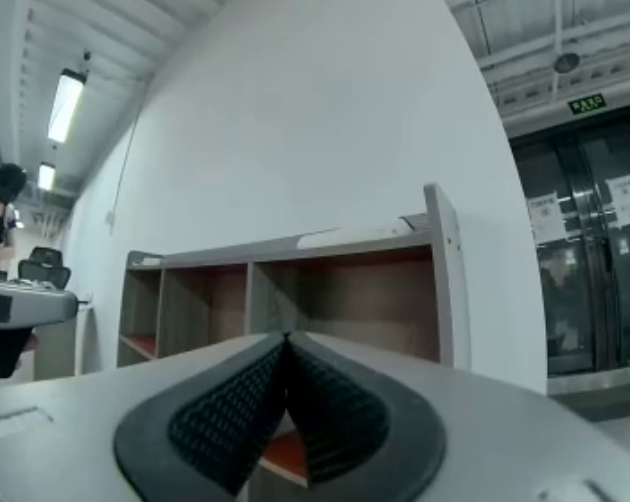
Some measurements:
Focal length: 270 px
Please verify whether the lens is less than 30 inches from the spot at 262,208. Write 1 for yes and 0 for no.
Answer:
1
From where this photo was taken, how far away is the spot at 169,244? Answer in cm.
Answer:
Somewhere near 84.8 centimetres.
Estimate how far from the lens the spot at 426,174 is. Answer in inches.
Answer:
I'd estimate 14.8 inches.
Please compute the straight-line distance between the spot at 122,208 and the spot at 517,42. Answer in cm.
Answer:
About 297.4 centimetres, straight-line.
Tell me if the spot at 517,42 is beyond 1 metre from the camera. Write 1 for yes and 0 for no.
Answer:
1
